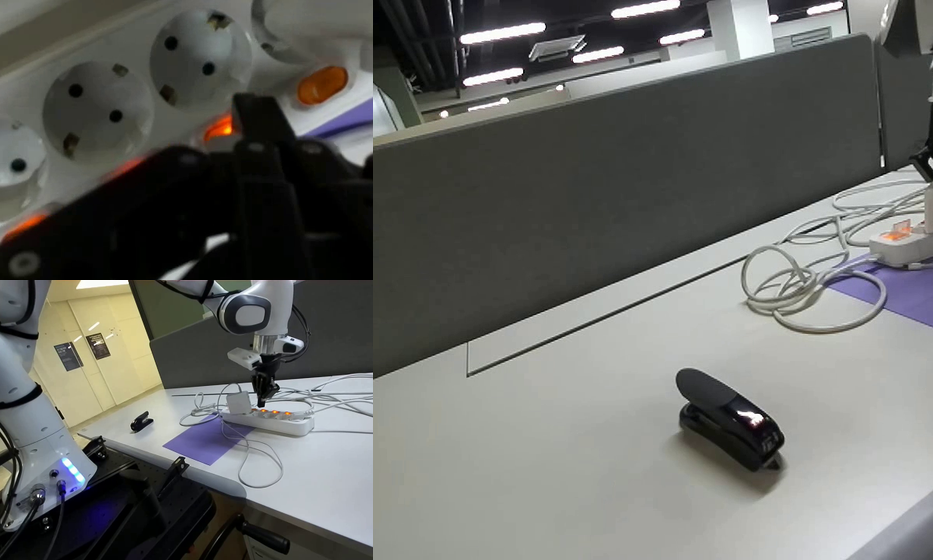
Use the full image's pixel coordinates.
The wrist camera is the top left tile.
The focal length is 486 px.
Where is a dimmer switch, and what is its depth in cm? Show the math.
Location: (323, 85)
Edges: (295, 99), (348, 73)
Size in pixels = √((348 − 295)² + (99 − 73)²) = 59 px
Physical size ≈ 2.3 cm
Distance from the camera = focal length × physical size / size in pixels = 486 × 2.3 / 59 = 18.9 cm
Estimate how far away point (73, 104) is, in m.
0.188
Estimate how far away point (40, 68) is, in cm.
16.8
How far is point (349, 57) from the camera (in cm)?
13.9
